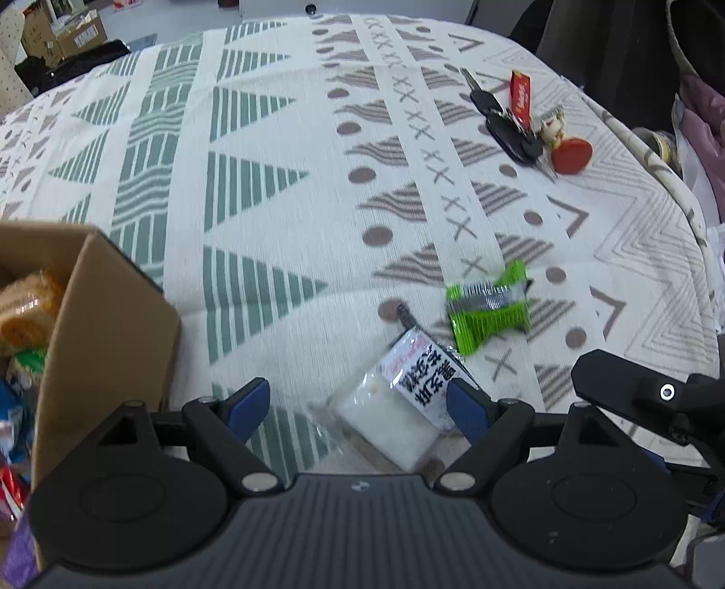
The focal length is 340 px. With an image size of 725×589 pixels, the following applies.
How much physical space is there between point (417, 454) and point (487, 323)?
3.21 inches

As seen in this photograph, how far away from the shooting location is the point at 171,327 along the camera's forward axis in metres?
0.15

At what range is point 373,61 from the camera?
0.26 m

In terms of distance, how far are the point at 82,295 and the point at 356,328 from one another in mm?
134

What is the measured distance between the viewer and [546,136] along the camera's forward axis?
235mm

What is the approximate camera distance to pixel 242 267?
0.19 metres

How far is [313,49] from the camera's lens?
10.40 inches

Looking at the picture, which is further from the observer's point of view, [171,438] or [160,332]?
[160,332]

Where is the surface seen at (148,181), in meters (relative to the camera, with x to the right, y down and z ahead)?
(-0.154, -0.088, 0.202)

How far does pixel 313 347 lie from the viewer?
0.17m

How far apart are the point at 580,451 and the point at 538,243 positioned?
18.6 cm

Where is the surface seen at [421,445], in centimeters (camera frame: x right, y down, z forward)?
(2.9, 6.7, 14.6)

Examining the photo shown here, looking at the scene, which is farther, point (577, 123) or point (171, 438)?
point (577, 123)

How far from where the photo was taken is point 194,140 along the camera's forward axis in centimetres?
21.6

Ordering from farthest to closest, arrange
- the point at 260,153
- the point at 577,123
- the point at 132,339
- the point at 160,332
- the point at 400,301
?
the point at 577,123 > the point at 260,153 > the point at 400,301 > the point at 160,332 > the point at 132,339

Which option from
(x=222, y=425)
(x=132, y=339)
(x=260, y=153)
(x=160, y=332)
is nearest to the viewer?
(x=222, y=425)

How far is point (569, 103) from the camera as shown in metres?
0.25

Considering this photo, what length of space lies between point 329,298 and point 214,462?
12.5 centimetres

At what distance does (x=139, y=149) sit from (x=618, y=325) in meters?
0.40

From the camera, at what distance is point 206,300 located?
17.7cm

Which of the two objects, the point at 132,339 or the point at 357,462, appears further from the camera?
the point at 357,462

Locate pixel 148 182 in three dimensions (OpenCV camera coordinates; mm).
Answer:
(-154, -87, 202)

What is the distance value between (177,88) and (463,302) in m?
0.31
